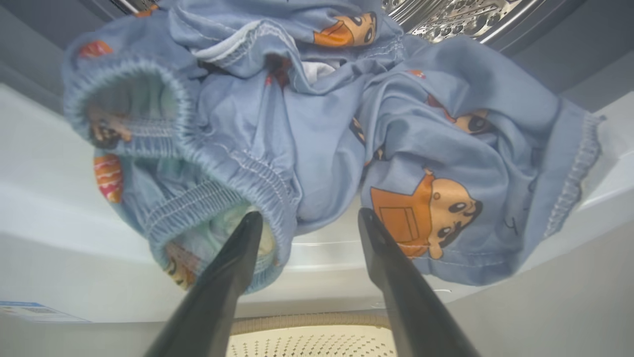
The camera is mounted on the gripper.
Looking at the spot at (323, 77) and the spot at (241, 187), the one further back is the spot at (323, 77).
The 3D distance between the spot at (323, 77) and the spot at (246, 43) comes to 3.3 centimetres.
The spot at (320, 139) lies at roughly 9.8 centimetres from the camera.
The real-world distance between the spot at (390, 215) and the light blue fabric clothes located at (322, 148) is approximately 4.3 centimetres.
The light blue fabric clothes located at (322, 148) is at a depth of 9.7 centimetres.
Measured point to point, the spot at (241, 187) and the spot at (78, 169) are 9.2 centimetres apart.
